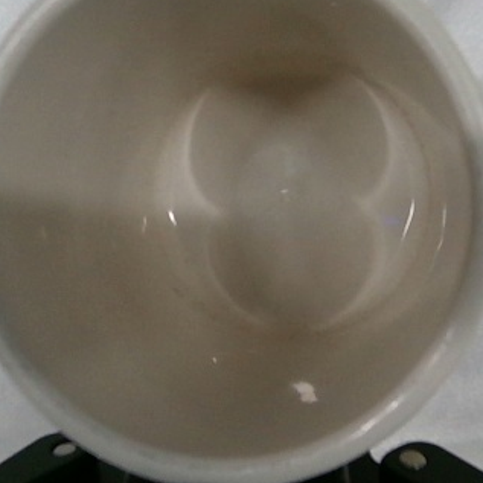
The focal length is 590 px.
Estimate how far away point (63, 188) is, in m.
0.124
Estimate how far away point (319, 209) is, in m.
0.184
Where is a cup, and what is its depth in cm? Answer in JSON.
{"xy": [226, 182], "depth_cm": 18.2}
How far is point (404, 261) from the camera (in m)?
0.180
